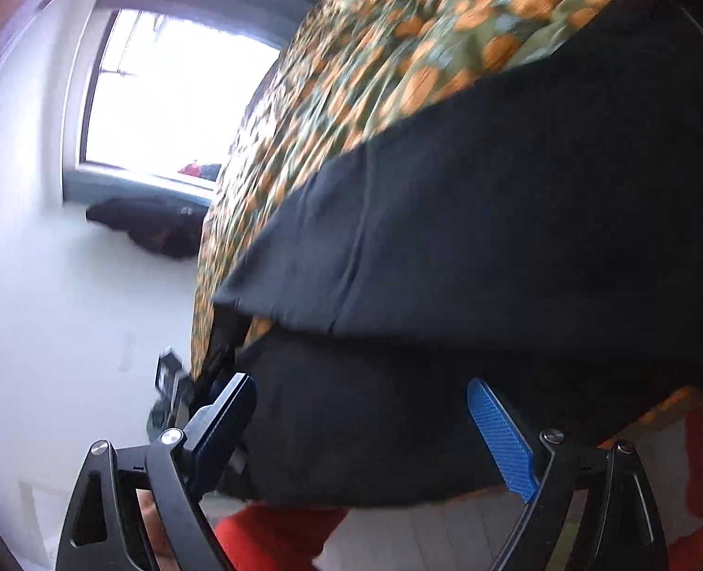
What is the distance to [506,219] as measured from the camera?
0.094 meters

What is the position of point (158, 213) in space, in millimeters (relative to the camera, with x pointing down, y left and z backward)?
(-689, 1800, -2178)

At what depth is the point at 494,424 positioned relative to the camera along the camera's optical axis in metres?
0.081

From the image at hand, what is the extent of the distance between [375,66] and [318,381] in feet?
1.103

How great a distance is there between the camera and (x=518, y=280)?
8.8cm

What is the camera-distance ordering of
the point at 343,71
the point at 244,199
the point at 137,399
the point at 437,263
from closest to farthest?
the point at 437,263, the point at 343,71, the point at 244,199, the point at 137,399

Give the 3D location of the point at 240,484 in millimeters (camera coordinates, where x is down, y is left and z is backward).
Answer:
(276, 160, -310)

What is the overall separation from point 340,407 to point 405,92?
0.221m

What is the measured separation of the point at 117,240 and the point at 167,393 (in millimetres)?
2825

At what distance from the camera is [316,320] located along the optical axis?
0.199 meters

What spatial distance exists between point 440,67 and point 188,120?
126.55 inches

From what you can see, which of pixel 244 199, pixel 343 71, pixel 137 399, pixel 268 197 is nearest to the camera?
pixel 343 71

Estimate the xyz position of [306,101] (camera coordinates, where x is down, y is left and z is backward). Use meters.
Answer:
(-0.352, 0.087, -0.465)

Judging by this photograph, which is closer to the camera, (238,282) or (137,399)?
(238,282)

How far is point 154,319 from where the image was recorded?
2.068 m

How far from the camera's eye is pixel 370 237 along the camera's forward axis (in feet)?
0.543

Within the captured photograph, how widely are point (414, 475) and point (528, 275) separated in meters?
0.110

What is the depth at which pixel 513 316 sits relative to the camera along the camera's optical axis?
0.289 ft

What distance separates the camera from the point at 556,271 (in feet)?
0.252

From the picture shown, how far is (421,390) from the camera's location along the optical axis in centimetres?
13.1

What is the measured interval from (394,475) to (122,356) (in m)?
2.503

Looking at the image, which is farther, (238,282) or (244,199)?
(244,199)

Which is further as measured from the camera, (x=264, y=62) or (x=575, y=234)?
(x=264, y=62)
